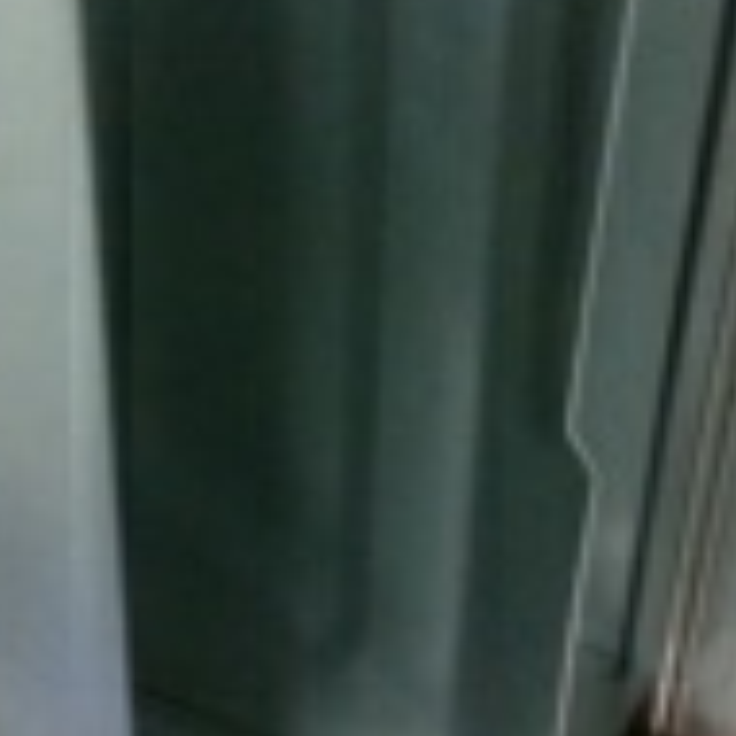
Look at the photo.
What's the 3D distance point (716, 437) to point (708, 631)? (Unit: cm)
5.7 cm

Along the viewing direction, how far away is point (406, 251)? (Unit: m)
0.188 m

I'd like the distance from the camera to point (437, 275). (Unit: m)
0.187 m

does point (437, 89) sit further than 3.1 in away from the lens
yep

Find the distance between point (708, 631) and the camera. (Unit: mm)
282 mm

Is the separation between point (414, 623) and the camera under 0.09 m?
nope

